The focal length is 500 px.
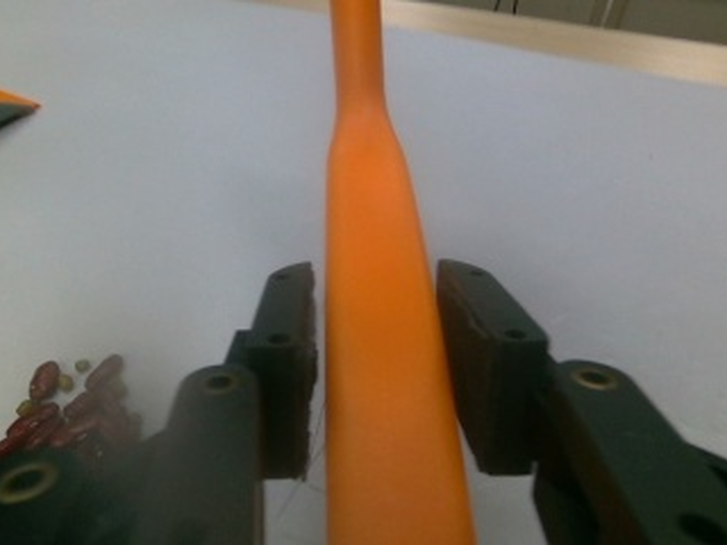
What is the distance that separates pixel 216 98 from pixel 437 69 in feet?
0.441

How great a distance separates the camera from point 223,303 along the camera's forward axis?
0.185 m

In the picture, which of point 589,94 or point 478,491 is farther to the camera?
point 589,94

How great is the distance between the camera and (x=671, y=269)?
194mm

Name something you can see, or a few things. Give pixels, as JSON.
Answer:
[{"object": "handle", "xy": [373, 228]}]

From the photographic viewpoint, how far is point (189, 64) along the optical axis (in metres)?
0.320

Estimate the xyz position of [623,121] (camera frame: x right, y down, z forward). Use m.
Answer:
(0.133, -0.078, 0.261)

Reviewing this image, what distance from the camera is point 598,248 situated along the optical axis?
202 millimetres

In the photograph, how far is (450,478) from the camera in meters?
0.069

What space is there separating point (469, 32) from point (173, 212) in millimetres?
273

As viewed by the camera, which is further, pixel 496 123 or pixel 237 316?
pixel 496 123

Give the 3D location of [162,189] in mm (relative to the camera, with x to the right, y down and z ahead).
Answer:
(-97, -40, 232)

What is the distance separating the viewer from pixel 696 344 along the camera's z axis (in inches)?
6.77

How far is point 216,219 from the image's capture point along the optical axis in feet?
0.713

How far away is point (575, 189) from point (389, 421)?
7.33 inches

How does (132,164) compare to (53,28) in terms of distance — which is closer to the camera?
(132,164)

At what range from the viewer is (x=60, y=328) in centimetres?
17.8

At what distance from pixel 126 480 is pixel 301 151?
0.688 ft
